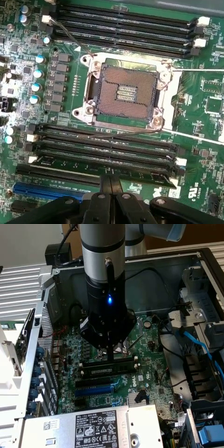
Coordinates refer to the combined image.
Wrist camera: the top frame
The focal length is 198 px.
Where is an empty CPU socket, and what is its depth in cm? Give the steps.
Pixel: (125, 91)
Edges: (100, 89), (154, 96)
Span in the image = √((154 - 100)² + (96 - 89)²) = 54 px
Physical span ≈ 5.6 cm
Depth = focal length × physical span / span in the image = 198 × 5.6 / 54 = 20.5 cm
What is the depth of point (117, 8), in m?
0.201
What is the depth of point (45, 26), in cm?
19.8
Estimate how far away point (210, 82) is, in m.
0.202
